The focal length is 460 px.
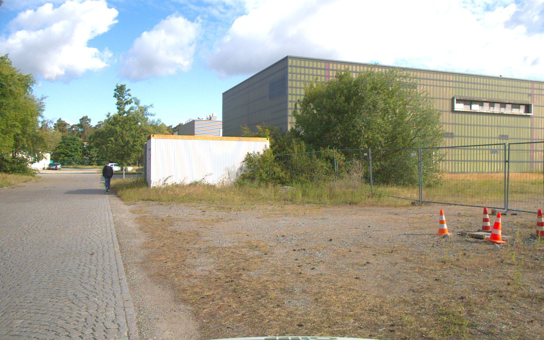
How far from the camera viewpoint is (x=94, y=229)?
10.7 metres

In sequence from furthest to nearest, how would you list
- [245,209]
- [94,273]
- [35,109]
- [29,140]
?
[29,140] → [35,109] → [245,209] → [94,273]

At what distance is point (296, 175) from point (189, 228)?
12.5 meters

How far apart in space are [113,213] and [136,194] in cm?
554

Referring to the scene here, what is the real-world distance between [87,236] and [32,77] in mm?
34007

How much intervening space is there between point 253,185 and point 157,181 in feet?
15.6

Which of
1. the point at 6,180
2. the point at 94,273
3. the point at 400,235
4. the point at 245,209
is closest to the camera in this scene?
the point at 94,273

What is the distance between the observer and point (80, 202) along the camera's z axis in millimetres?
18170

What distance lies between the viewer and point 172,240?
914 cm

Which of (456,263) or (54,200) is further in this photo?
(54,200)

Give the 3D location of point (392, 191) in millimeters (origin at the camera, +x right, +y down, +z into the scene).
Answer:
(5010, 988, 19706)

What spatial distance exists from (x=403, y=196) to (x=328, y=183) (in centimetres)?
376

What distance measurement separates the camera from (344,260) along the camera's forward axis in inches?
284

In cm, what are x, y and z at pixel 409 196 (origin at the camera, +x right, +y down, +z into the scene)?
(553, 117, 1898)

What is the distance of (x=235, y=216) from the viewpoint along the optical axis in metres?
13.1

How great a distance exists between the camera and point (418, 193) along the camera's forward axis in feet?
64.4

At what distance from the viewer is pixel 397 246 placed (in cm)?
824

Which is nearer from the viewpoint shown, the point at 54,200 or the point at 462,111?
the point at 54,200

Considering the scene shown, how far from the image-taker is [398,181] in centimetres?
2376

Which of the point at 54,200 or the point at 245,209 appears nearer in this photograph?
the point at 245,209

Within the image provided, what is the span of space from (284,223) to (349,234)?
2.19 meters

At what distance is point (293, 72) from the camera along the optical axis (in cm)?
4005

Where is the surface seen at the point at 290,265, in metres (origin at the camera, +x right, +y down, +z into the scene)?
(0.21, 1.41, 6.87)
